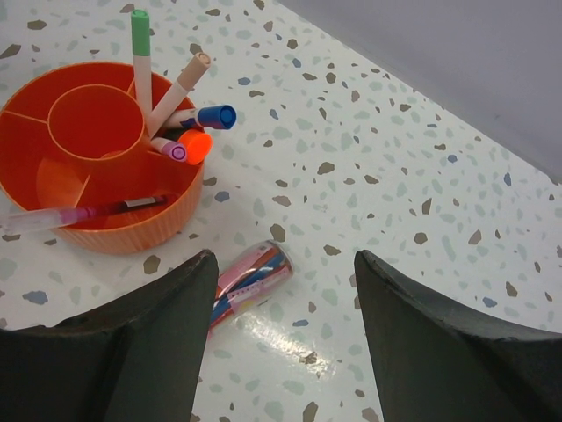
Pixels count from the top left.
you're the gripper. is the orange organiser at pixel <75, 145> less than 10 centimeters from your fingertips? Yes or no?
No.
